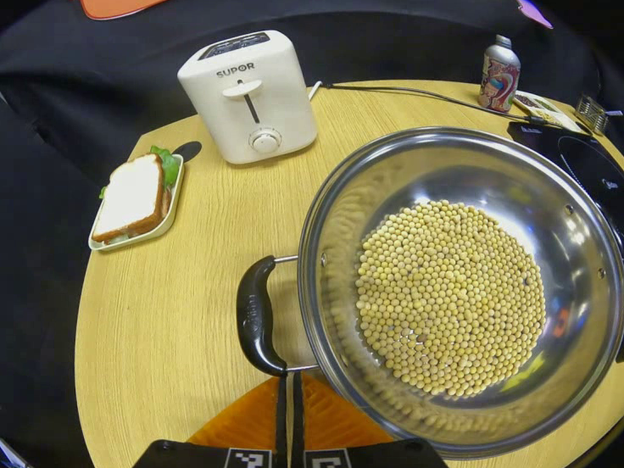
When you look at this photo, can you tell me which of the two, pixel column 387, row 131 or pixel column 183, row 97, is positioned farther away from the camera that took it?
pixel column 183, row 97
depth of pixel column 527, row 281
The camera is 186 millimetres from pixel column 527, row 281.
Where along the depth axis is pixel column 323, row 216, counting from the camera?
Maybe 176 millimetres.
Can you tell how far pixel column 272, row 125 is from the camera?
Close to 271 millimetres.
